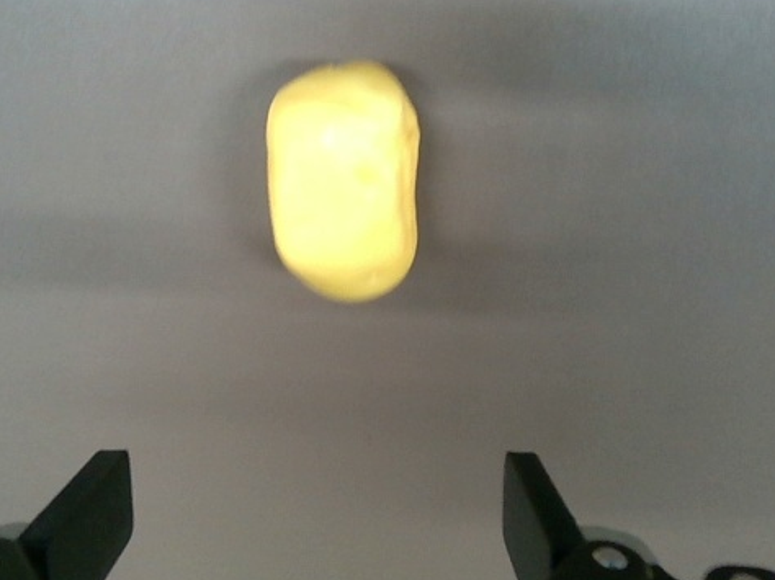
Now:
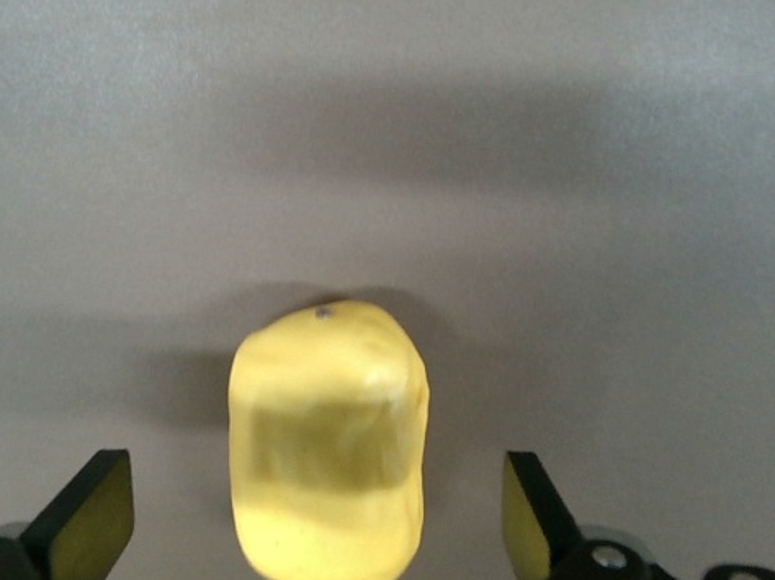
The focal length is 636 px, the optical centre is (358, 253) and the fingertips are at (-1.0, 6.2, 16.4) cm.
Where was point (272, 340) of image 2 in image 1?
[299, 84]
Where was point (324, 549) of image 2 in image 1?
[339, 245]
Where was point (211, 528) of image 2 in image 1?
[252, 270]
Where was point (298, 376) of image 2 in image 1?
[319, 107]
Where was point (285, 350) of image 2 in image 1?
[309, 88]
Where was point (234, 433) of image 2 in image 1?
[272, 159]
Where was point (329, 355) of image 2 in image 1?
[342, 90]
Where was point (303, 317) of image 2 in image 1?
[322, 68]
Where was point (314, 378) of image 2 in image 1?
[331, 108]
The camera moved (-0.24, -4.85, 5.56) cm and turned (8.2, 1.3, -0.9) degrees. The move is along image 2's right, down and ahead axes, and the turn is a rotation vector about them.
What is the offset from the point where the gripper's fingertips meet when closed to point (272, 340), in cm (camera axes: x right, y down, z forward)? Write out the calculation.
Match in image 1: (299, 84)
Lens distortion: small
Without the rotation = (299, 84) rotated by (-8.2, -1.3, 0.9) degrees = (288, 177)
Shift in y = 177 - 340 = -163 px
Pixels from centre = 177 - 253 = -76 px
Depth = (focal length · move down - pixels from centre · move ahead) / shift = (636 · (-4.85) - (-76) · 5.56) / (-163) = (-3084.6 - (-422.56)) / (-163) = -2662.04 / (-163) = 16.3 cm
Right of the camera = (x - centre x) · depth / focal length = (272 - 358) · 16.3 / 636 = -2.2 cm
Down from the camera = (y - centre y) · depth / focal length = (340 - 253) · 16.3 / 636 = 2.2 cm
From the fingertips = (right, down, depth) - fingertips = (-2.2, 2.2, 16.3) - (-1.0, 6.2, 16.4) = (-1.2, -4.0, -0.1) cm
Between the fingers? no
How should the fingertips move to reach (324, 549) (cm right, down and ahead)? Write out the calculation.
Match in image 1: (339, 245)
Lens distortion: small
Without the rotation = (339, 245) rotated by (-8.2, -1.3, 0.9) degrees = (324, 336)
Shift in y = 336 - 549 = -213 px
Pixels from centre = 336 - 253 = 83 px
Depth = (focal length · move down - pixels from centre · move ahead) / shift = (636 · (-4.85) - 83 · 5.56) / (-213) = (-3084.6 - 461.48) / (-213) = -3546.08 / (-213) = 16.6 cm
Right of the camera = (x - centre x) · depth / focal length = (324 - 358) · 16.6 / 636 = -0.9 cm
Down from the camera = (y - centre y) · depth / focal length = (549 - 253) · 16.6 / 636 = 7.7 cm
From the fingertips = (right, down, depth) - fingertips = (-0.9, 7.7, 16.6) - (-1.0, 6.2, 16.4) = (0.1, 1.5, 0.2) cm
Between the fingers? maybe
